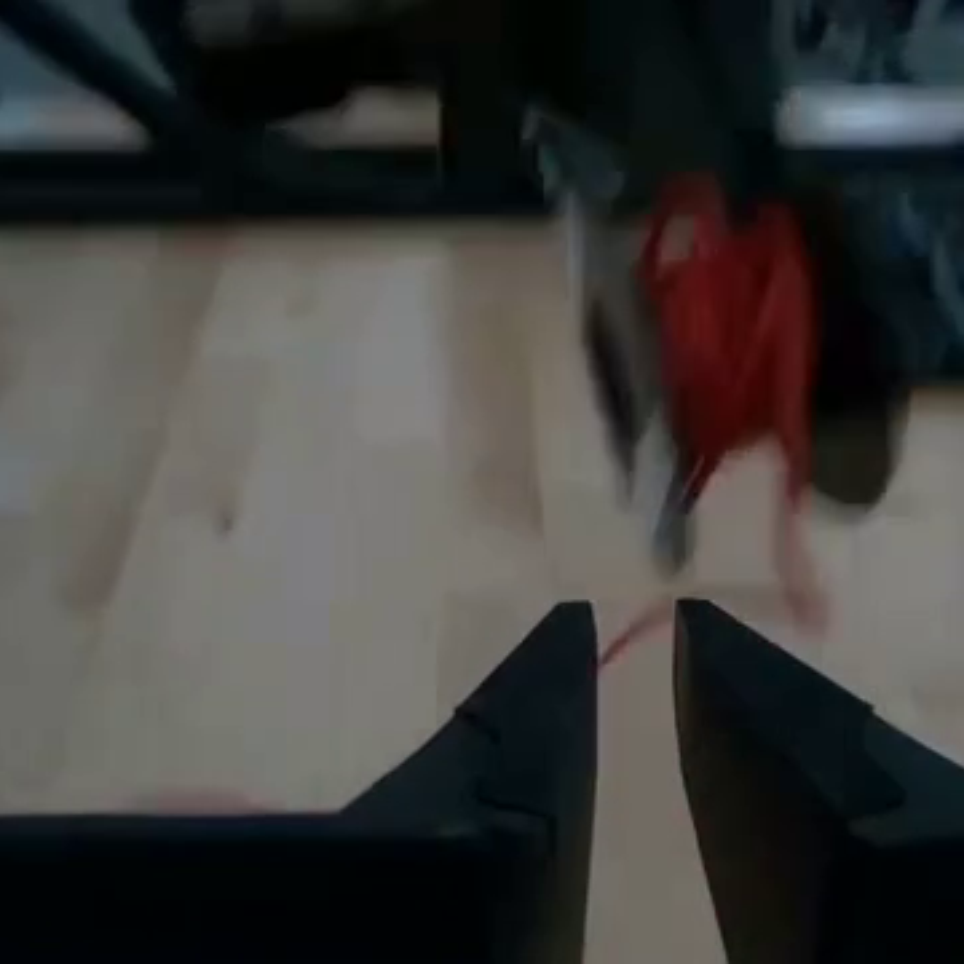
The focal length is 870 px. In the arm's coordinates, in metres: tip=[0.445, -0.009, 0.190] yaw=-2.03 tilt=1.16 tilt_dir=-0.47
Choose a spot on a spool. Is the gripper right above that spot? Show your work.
Spool: at (718, 295)
Where the gripper would land: below the image
Offset right in the image ≈ 0.020 m
Offset up in the image ≈ 0.072 m
Image right, in the arm's axes = (cos(yaw), sin(yaw)) = (cos(-2.03), sin(-2.03)) = (-0.443, -0.896)
Image up, in the arm's axes = (-sin(yaw), cos(yaw)) = (0.896, -0.443)
Move = offset right · image right + offset up · image up = 0.020 · (-0.443, -0.896) + 0.072 · (0.896, -0.443) = (0.056, -0.050) m
Goal = tip + move = (0.445, -0.009) + (0.056, -0.050) = (0.501, -0.059) m
Distance to move = √(0.056² + (-0.050)²) = 0.075 m
Lined up (within 0.02 m)? 0.075 ≥ 0.02, so no
